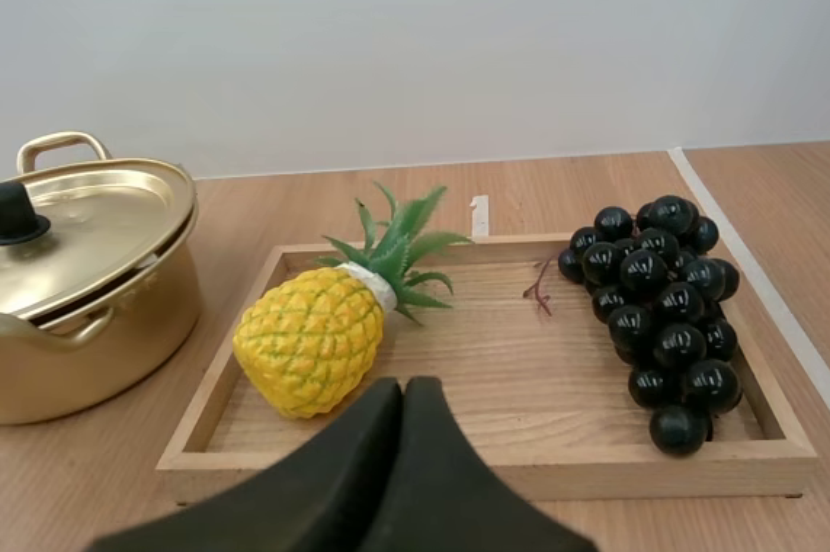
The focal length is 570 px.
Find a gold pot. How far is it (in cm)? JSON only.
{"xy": [98, 276], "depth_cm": 25.3}
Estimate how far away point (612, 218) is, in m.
0.31
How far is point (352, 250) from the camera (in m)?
0.28
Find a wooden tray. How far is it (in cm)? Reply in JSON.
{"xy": [534, 382], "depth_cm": 27.2}
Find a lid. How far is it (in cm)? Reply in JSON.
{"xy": [102, 215], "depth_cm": 30.8}
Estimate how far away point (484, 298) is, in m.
0.33
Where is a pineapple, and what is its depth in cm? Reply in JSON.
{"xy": [305, 345], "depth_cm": 23.3}
